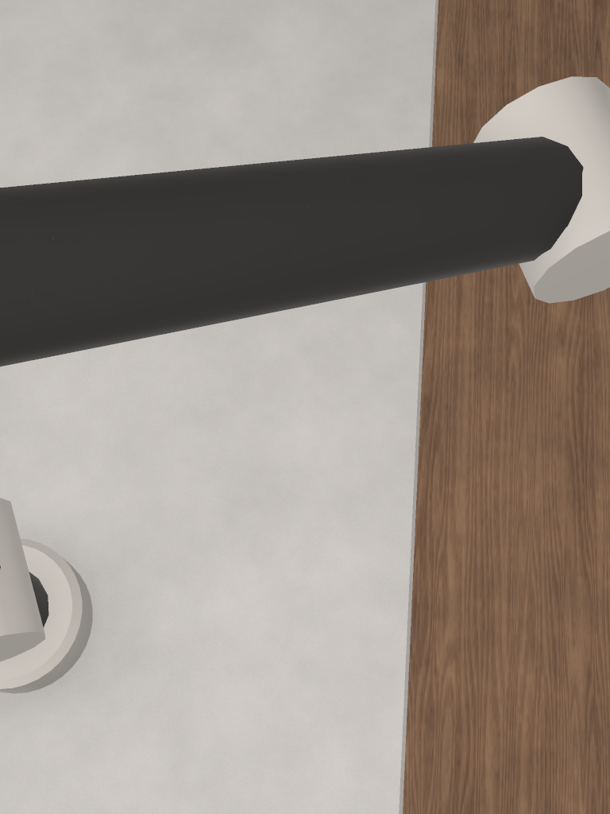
From the viewpoint of this photo, pixel (272, 199) is 11.2 inches away.
Going straight from pixel (603, 302) to pixel (377, 567) covers 42.1 inches.
Looking through the camera, pixel (377, 567) is about 21.9 inches away.
The estimated depth of pixel (351, 264) from the camera is 11.9 inches.
